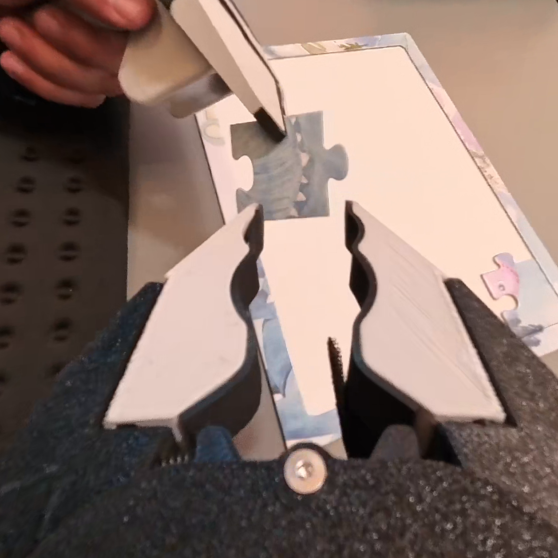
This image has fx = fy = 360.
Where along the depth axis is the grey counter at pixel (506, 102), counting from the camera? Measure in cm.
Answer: 29.3cm
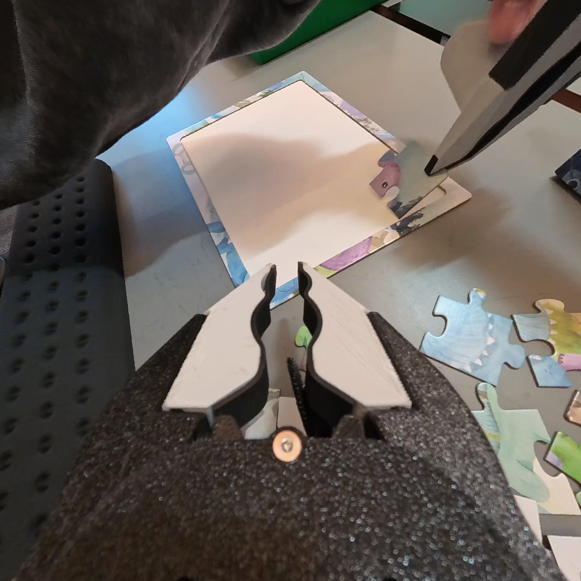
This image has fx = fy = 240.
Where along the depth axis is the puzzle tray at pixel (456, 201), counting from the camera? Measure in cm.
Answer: 21.0cm
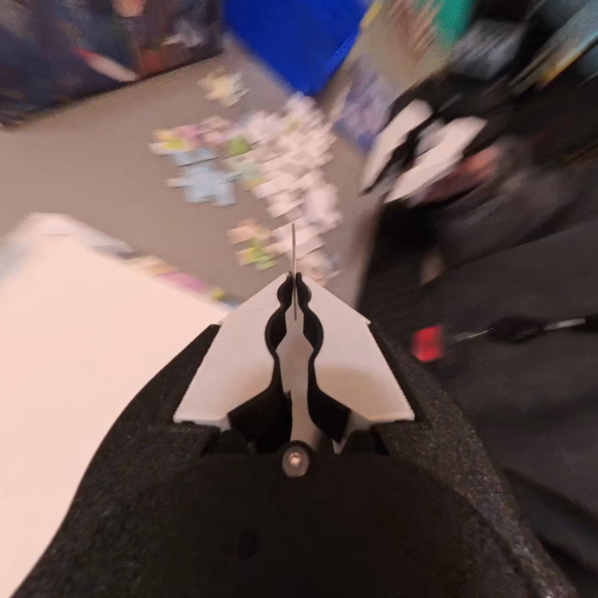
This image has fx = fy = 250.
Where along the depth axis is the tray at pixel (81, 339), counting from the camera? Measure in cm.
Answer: 19.9cm
